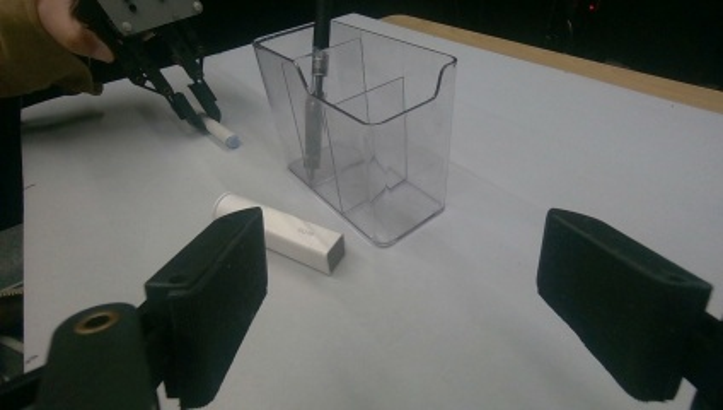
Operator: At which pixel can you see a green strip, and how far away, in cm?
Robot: no green strip in this image
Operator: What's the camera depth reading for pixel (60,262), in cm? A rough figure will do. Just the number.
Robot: 24
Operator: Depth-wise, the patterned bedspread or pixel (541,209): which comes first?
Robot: can't see any patterned bedspread
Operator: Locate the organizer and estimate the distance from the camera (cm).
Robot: (375,146), 18 centimetres
